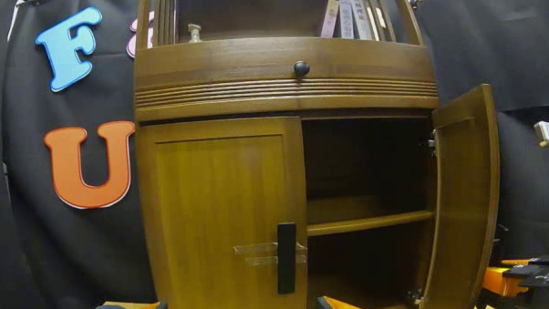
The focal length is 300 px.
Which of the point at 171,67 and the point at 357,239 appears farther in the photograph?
the point at 357,239

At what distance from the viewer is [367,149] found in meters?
0.824

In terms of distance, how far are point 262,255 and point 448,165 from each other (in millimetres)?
372

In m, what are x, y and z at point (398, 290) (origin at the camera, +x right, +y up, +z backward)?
(0.317, -0.370, -0.605)

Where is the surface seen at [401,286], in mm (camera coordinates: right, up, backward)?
(316, -349, -589)

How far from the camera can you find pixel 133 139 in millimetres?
796

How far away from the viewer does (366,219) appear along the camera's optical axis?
0.517 meters

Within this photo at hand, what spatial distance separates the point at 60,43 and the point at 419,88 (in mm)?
1068

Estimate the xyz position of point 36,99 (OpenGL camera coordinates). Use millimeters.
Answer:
(-763, 227, -707)

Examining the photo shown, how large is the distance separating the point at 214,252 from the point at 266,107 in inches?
11.11

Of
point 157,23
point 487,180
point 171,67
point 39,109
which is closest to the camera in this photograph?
point 487,180

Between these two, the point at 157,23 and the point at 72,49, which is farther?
the point at 72,49

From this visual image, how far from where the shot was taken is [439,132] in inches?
18.73

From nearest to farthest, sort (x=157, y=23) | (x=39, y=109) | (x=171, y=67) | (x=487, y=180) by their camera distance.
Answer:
(x=487, y=180), (x=171, y=67), (x=157, y=23), (x=39, y=109)

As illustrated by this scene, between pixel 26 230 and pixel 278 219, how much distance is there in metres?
0.827

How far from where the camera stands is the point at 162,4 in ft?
1.946

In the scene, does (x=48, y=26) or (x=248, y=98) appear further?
(x=48, y=26)

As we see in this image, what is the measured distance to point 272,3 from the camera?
31.63 inches

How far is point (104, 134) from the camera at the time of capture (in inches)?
30.41

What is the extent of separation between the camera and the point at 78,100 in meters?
0.759

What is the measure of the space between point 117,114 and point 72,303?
749 millimetres

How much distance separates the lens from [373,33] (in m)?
0.682

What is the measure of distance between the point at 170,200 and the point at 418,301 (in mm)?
550
